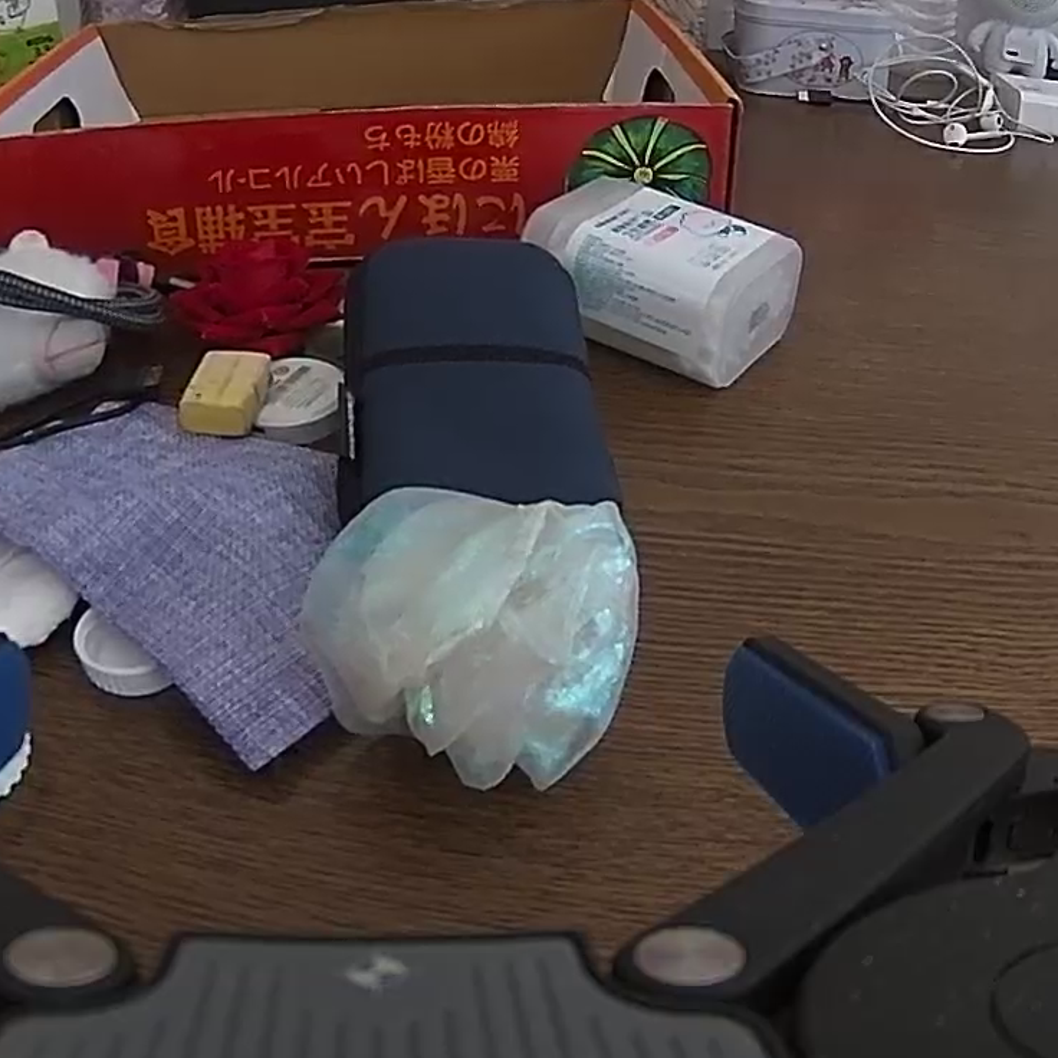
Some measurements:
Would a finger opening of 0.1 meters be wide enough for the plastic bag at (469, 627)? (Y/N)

Y.

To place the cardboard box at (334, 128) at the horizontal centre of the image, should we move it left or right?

Right.

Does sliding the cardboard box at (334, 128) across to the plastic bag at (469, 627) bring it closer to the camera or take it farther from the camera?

Closer.

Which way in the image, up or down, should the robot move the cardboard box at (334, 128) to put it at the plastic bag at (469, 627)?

Down.

